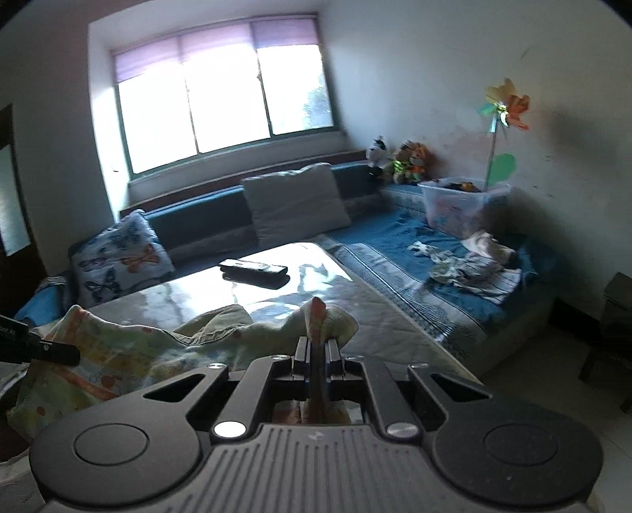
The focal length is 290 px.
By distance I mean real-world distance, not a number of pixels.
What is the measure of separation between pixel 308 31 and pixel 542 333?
10.295 feet

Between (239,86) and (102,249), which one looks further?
(239,86)

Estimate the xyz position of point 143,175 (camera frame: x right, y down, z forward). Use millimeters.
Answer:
(-1576, -909, 2265)

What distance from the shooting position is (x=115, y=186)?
1.820 metres

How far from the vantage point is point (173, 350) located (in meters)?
0.242

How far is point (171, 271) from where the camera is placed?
1578 millimetres

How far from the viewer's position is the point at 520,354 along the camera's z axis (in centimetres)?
100.3

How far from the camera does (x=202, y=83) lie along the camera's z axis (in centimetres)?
215.5

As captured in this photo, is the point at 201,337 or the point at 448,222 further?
the point at 448,222

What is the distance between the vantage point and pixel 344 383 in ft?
0.301

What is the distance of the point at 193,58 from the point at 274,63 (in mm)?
786

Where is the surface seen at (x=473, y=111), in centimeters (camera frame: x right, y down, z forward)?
(80.6, -82.9, 117.9)

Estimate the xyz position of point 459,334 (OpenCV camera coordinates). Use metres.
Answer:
(0.429, 0.181, 0.792)

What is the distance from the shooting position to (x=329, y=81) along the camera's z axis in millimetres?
2467

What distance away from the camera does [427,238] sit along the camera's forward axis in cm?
133.5

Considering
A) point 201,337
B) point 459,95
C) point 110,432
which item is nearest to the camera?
point 110,432

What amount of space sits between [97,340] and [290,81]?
2906 mm

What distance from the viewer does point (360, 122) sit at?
2267mm

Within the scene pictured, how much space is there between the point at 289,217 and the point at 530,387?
1.589m

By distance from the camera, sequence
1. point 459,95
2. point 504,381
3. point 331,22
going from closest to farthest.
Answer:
point 504,381
point 459,95
point 331,22

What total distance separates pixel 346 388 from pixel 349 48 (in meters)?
2.709

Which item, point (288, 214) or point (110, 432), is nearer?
point (110, 432)

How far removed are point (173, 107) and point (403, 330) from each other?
2.810 meters
